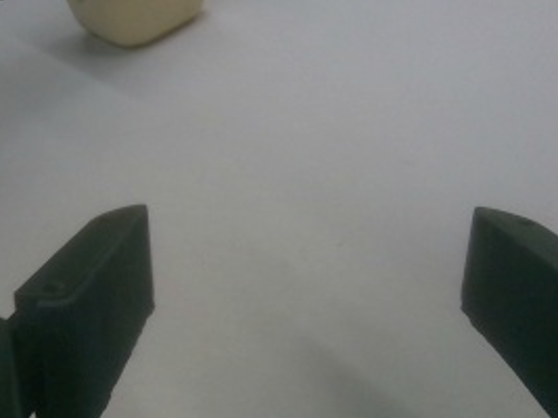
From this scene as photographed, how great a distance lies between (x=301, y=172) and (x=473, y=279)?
12.5 cm

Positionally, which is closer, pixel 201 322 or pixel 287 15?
pixel 201 322

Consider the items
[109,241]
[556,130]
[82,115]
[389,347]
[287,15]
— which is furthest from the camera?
[287,15]

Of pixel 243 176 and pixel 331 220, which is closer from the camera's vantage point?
pixel 331 220

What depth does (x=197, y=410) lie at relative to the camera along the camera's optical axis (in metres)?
0.145

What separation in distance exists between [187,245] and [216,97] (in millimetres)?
110

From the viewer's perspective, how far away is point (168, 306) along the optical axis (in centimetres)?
17.3

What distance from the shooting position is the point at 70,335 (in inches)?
2.53

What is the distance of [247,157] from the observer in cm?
22.6

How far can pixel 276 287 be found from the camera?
17.4cm

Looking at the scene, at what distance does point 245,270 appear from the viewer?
7.09 inches

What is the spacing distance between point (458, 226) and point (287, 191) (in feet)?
0.242

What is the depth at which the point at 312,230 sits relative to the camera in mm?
190

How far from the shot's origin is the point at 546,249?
8.1cm

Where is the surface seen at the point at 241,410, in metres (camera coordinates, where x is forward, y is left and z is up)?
(0.144, 0.012, -0.064)

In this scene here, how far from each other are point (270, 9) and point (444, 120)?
0.178 m

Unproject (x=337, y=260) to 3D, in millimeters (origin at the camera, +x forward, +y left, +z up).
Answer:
(179, -23, -20)

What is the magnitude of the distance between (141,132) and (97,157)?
28mm

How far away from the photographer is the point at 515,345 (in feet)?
0.283

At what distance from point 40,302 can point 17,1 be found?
1.513 ft

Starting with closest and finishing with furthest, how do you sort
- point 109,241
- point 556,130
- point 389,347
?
point 109,241 → point 389,347 → point 556,130

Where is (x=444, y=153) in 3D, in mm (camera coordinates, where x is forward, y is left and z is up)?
(214, -77, 26)

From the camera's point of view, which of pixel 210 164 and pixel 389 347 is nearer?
pixel 389 347
